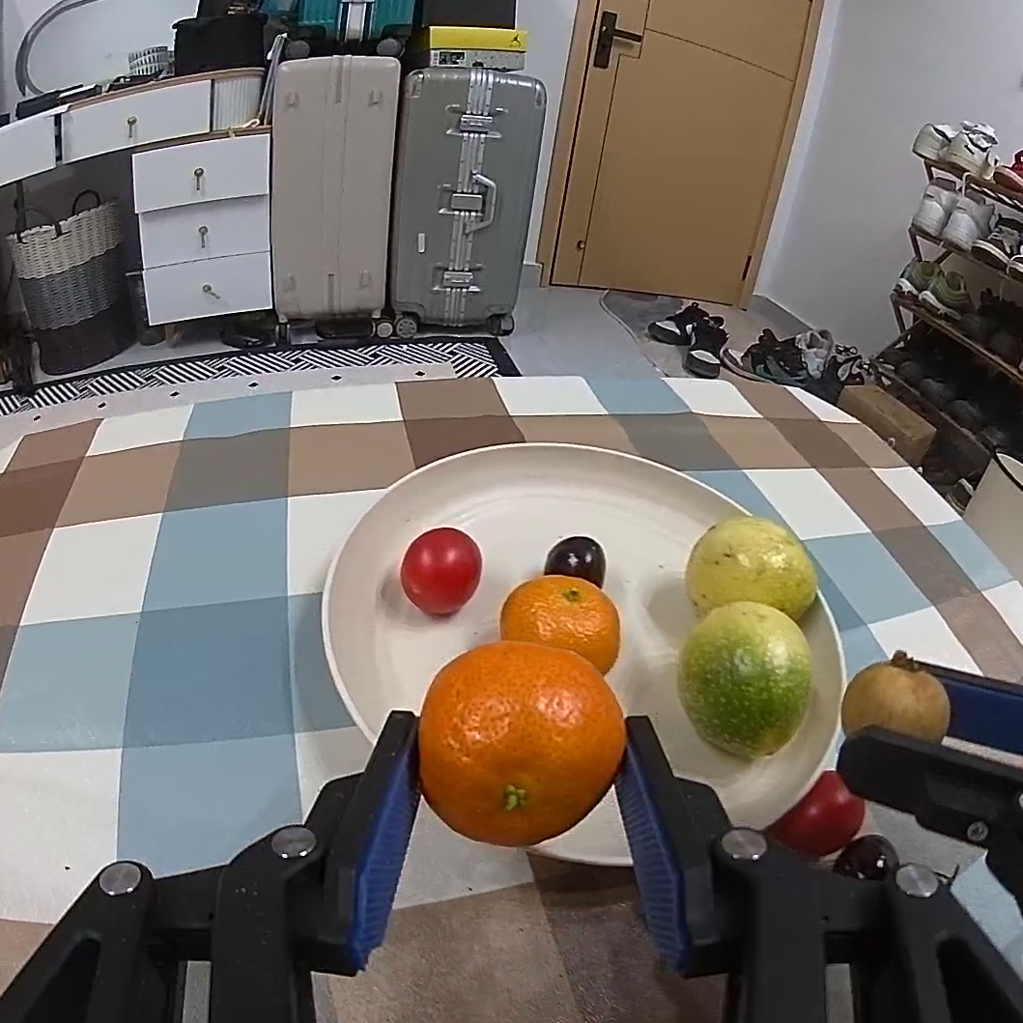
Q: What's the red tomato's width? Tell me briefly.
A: Around 3.0 cm across.
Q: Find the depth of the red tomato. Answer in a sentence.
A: It's roughly 21.1 cm from the lens.
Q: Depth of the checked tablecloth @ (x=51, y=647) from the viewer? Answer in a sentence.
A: I'd say 19.2 cm.
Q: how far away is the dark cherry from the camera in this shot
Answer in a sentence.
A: That's 22.8 cm.
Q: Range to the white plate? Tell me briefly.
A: Roughly 21.2 cm from the viewpoint.
